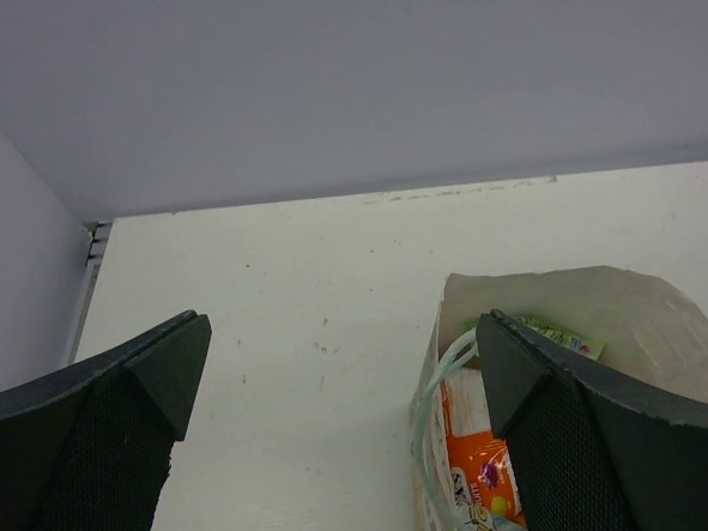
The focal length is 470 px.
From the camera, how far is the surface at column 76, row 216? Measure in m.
0.688
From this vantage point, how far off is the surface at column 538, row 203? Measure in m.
0.651
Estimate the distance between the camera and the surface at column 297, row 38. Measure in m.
0.499
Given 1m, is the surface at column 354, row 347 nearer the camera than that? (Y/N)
Y
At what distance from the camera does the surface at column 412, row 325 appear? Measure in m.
0.560
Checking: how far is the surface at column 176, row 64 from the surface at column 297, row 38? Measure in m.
0.136
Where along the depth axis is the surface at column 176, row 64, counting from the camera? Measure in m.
0.512
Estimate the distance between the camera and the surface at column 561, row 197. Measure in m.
0.655
